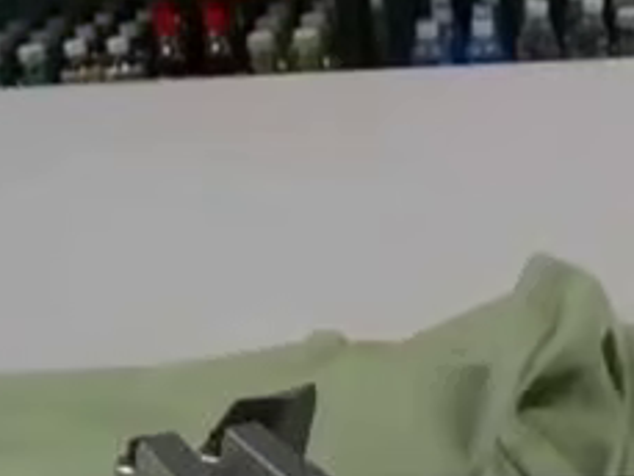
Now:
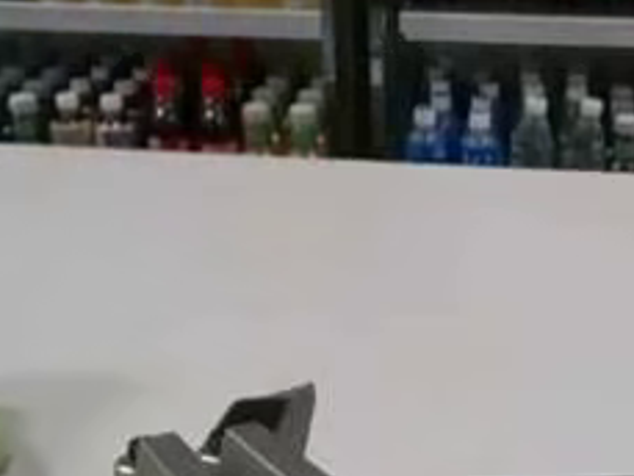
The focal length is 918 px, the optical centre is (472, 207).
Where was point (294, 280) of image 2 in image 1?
[306, 187]
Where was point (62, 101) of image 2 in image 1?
[70, 48]
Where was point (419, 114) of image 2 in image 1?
[422, 28]
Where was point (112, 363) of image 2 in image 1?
[142, 277]
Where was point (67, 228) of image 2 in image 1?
[87, 160]
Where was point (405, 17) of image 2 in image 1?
out of view
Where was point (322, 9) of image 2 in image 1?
out of view
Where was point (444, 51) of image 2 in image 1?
out of view
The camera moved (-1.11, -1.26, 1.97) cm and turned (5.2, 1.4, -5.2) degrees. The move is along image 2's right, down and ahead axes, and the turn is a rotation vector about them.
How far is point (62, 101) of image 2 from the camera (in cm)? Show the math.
Same point in image 1: (70, 48)
Lens distortion: small
Without the rotation = (70, 48) rotated by (-5.2, -1.4, 5.2) degrees = (61, 95)
Disparity in y = 95 - 101 = -6 px, too small to triangulate
Depth: about 135.6 cm
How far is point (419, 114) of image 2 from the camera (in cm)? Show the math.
Same point in image 1: (422, 28)
Lens distortion: small
Without the rotation = (422, 28) rotated by (-5.2, -1.4, 5.2) degrees = (413, 108)
Disparity in x = 413 - 419 = -6 px, too small to triangulate
Depth: about 135.9 cm
